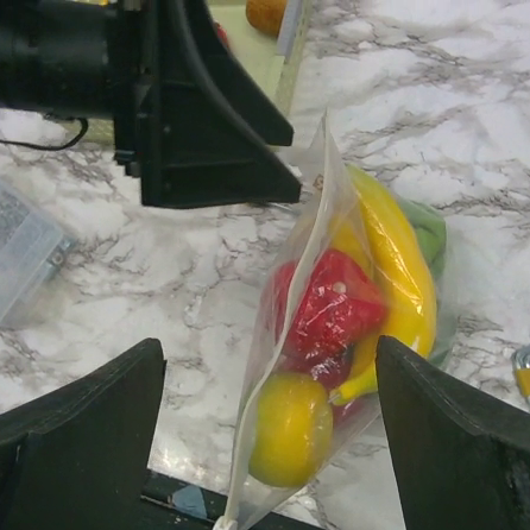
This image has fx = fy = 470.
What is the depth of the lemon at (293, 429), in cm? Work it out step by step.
Physical span ≈ 7.0 cm
Opposite edges: (286, 486), (301, 375)
Span in the image = √((301 − 286)² + (486 − 375)²) = 112 px
Distance = focal length × physical span ÷ span in the image = 470 × 7.0 ÷ 112 = 29.4 cm
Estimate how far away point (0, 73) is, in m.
0.220
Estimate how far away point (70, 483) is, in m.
0.086
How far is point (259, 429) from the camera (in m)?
0.292
